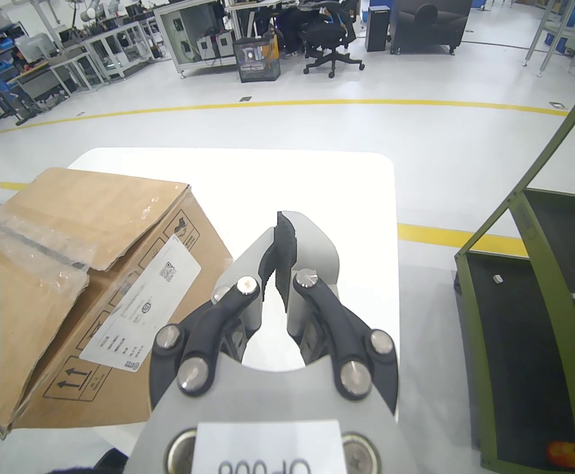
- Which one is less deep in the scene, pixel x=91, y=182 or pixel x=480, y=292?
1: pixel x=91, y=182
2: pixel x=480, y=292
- 1
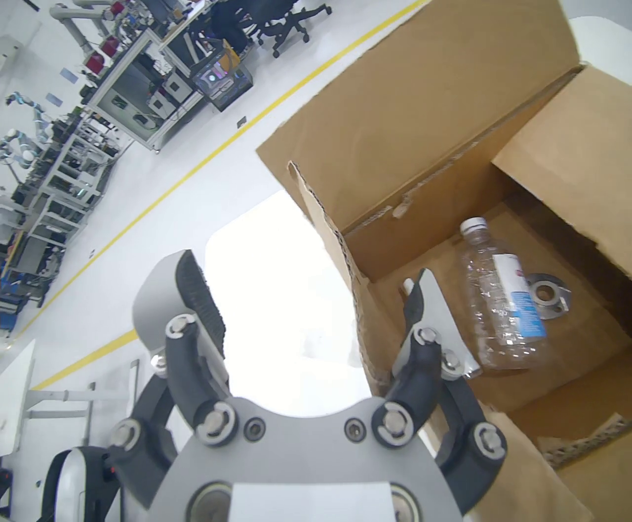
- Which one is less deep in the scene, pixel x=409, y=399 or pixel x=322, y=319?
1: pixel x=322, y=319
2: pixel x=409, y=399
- 2
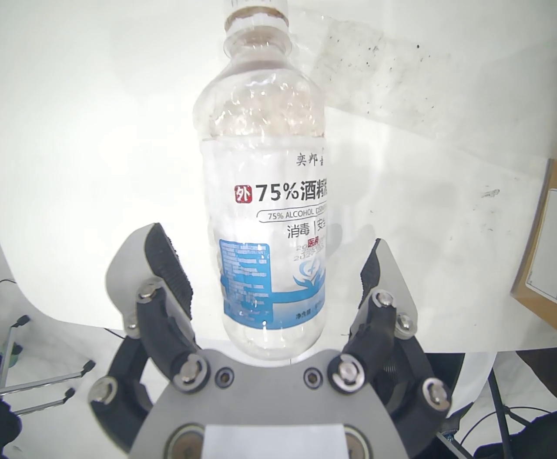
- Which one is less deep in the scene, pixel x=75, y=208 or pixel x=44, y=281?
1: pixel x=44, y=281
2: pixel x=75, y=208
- 2
